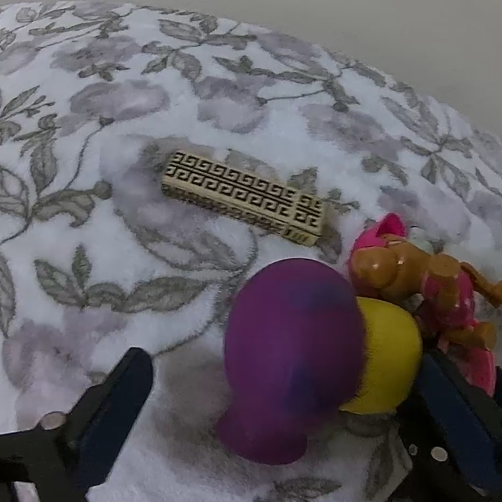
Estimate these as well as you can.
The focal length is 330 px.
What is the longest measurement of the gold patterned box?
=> 7.9 cm
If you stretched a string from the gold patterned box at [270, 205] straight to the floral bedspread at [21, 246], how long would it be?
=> 12.6 cm
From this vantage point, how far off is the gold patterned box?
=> 15.3 cm
